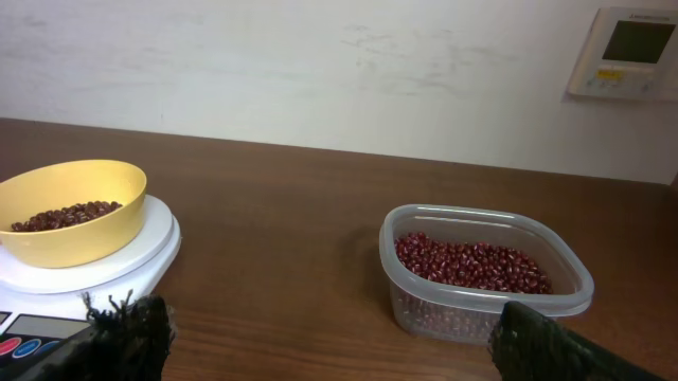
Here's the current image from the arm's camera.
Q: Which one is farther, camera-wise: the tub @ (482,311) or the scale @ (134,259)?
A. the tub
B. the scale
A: B
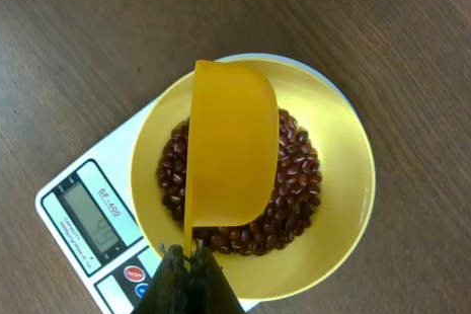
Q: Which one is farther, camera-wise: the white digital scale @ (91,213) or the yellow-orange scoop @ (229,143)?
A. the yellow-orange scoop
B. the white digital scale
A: B
